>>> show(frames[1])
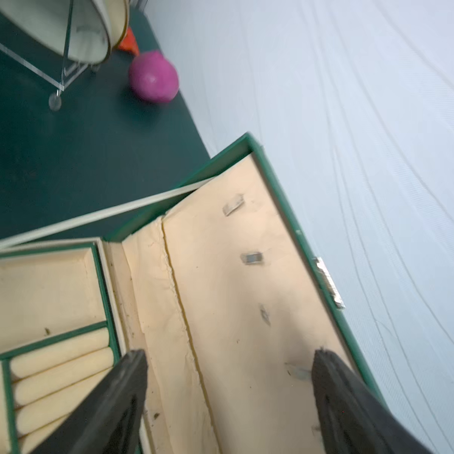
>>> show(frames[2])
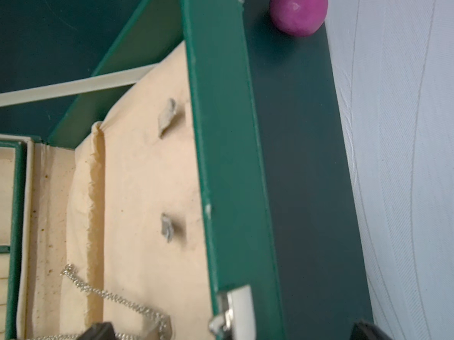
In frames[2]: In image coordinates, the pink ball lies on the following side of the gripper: right.
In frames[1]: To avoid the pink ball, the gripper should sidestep right.
